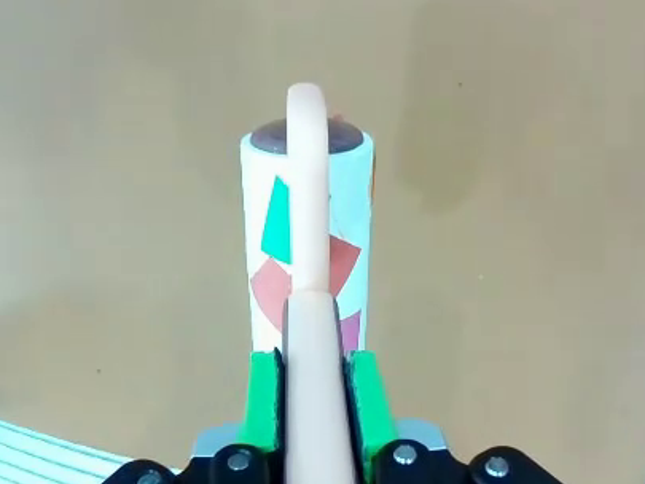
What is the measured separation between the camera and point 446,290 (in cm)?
39.1

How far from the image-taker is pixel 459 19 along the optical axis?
35.3 cm

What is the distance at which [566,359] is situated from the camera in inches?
15.07

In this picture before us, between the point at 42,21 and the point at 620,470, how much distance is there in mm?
591

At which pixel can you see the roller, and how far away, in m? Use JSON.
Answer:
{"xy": [306, 225], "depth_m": 0.178}

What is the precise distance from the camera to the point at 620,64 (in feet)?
1.107

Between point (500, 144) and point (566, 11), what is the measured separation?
0.102 m

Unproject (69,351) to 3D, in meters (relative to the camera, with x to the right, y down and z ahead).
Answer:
(-0.222, 0.094, 0.465)

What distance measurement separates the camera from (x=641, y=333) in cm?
36.9

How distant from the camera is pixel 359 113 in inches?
14.93

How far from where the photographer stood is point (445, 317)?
1.293 feet

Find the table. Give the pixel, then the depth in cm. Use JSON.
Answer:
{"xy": [56, 105], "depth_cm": 42.3}

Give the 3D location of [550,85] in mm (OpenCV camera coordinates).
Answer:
(150, -104, 351)

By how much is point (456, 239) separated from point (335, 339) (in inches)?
9.51

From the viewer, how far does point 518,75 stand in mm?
354

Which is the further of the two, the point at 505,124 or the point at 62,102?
the point at 62,102

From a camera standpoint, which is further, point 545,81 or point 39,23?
point 39,23

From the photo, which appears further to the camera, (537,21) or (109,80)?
(109,80)

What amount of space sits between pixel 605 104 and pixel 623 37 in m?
0.049
